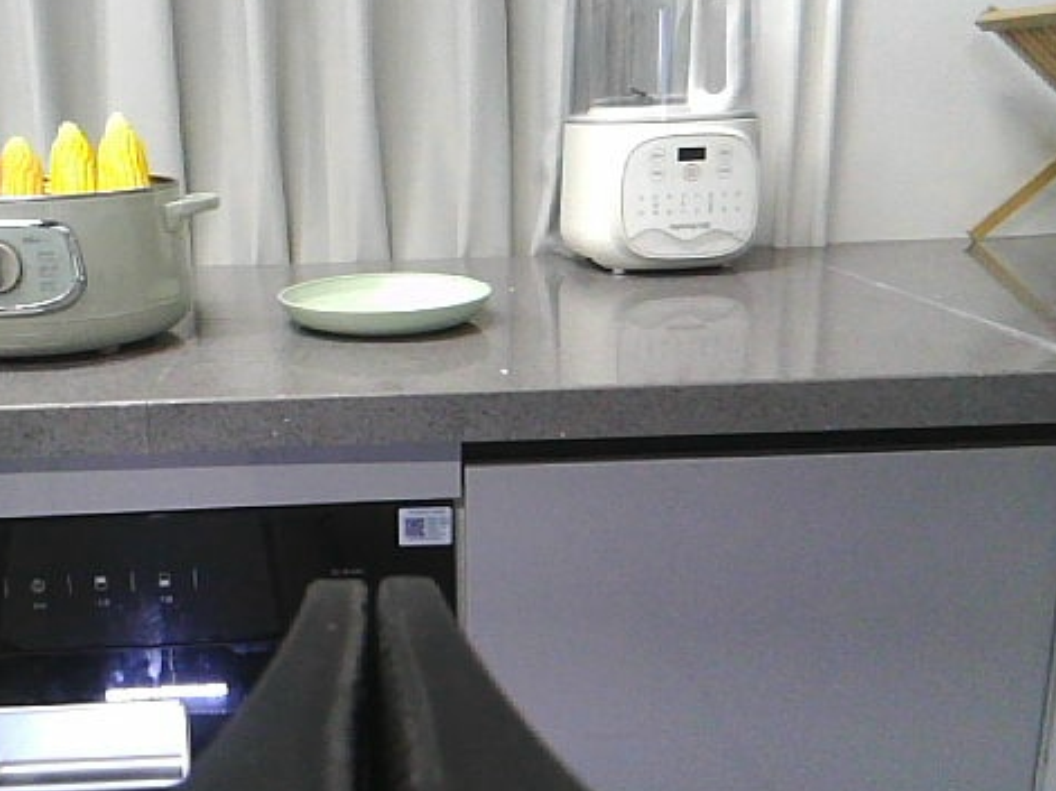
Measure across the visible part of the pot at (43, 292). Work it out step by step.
True size ≈ 12.6 cm
Endpoints: (39, 196), (46, 355)
Apparent size = sqrt((46 - 39)^2 + (355 - 196)^2) = 159 px
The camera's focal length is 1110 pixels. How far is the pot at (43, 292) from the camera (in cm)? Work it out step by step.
Depth = focal length * true size / apparent size = 1110 * 12.6 / 159 = 88.0 cm
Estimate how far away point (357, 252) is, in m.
1.417
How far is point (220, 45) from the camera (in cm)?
136.9
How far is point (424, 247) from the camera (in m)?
1.430
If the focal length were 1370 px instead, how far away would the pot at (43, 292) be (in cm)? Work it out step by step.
Depth = focal length * true size / apparent size = 1370 * 12.6 / 159 = 108.6 cm
